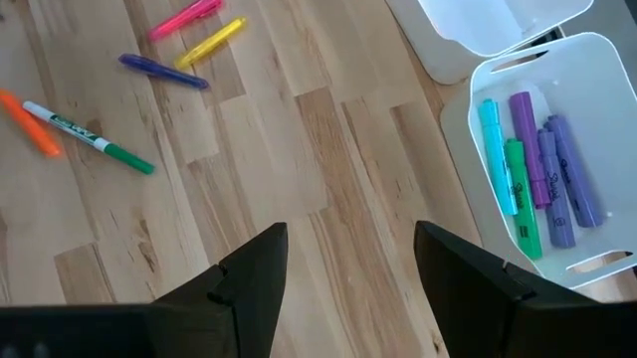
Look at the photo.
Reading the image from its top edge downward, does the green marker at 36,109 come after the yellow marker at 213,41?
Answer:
Yes
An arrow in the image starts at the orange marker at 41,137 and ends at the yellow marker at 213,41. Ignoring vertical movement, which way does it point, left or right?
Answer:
Right
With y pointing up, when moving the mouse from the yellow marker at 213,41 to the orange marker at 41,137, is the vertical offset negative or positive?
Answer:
Negative
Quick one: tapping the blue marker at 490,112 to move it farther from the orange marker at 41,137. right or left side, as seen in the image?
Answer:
Left
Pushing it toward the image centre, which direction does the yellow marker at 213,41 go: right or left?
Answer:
Right
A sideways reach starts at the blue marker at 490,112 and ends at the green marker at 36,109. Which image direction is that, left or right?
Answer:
Left
